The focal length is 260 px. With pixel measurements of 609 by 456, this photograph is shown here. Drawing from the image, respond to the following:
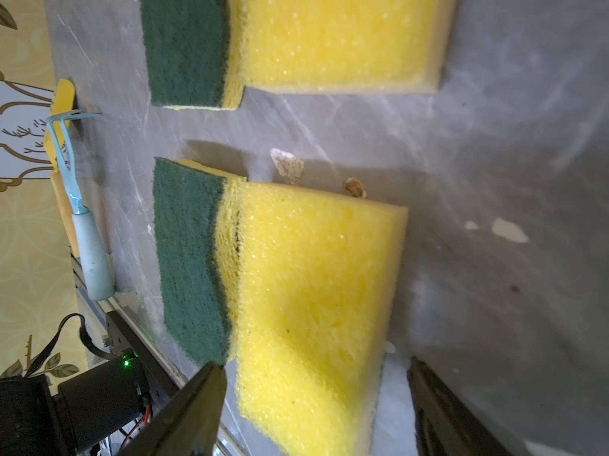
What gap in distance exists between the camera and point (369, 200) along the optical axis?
0.09 m

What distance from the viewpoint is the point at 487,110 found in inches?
2.78

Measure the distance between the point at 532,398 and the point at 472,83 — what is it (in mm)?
87

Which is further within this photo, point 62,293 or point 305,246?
point 62,293

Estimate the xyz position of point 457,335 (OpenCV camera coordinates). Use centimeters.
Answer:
(5.1, 3.3, 8.4)

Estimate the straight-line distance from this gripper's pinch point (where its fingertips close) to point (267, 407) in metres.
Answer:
0.04

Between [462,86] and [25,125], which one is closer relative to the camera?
[462,86]

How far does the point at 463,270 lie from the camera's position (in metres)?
0.08

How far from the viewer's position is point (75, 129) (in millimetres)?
334

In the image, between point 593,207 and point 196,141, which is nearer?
point 593,207

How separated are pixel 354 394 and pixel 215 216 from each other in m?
0.10

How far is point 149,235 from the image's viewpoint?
23.8 cm

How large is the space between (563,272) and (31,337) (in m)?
0.69

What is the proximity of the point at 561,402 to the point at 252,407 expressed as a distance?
0.394 feet

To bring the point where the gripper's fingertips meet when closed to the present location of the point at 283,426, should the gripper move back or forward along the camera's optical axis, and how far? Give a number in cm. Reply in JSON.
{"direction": "forward", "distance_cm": 2.1}

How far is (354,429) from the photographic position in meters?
0.10

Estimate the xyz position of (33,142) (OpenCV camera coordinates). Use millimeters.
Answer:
(-410, -120, 397)

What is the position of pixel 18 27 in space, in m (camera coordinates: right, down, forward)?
(-0.387, -0.253, 0.357)

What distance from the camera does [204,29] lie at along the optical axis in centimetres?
11.1

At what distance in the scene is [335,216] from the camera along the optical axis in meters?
0.09

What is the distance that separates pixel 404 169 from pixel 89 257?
35.6 centimetres

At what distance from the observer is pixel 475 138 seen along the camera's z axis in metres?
0.07

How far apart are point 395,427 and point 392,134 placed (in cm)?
10.8

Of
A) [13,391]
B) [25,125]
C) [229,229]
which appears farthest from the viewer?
[25,125]

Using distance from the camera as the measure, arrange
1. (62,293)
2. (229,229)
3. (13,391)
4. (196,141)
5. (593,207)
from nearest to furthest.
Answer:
1. (593,207)
2. (229,229)
3. (196,141)
4. (13,391)
5. (62,293)

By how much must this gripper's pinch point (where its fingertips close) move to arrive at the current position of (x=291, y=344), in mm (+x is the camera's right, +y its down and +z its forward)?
(-8, -6, 11)

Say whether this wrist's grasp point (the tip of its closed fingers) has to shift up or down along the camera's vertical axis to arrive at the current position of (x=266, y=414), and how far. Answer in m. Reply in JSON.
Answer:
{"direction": "down", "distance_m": 0.032}
